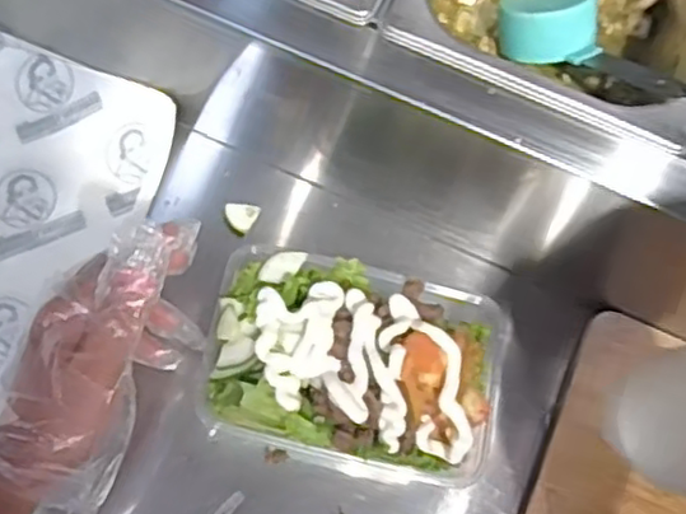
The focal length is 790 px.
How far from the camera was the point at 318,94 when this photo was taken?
54.3 centimetres

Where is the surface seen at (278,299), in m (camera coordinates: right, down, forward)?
(-0.039, 0.025, 0.458)

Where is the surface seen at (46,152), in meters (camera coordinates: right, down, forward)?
(-0.207, -0.073, 0.530)

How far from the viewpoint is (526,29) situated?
486mm

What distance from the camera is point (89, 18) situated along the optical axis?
0.559 m

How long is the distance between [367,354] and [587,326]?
17.4 centimetres

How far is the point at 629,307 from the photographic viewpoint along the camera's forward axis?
54.8cm

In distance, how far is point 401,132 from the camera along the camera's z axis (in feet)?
1.804

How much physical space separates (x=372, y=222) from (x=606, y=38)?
18.7 centimetres

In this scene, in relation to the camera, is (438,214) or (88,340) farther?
(438,214)

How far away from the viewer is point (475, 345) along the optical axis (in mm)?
485

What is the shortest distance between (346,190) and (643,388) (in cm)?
23.5

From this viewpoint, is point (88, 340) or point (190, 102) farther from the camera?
point (190, 102)

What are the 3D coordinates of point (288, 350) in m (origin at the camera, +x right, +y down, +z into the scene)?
(-0.033, 0.054, 0.455)

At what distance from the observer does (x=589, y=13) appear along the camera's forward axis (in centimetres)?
48.1

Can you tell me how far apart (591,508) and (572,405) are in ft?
0.205

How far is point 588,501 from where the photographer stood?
0.510 m

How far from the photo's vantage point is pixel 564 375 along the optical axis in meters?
0.546

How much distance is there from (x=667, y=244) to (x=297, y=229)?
237 mm

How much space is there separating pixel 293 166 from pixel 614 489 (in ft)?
0.945
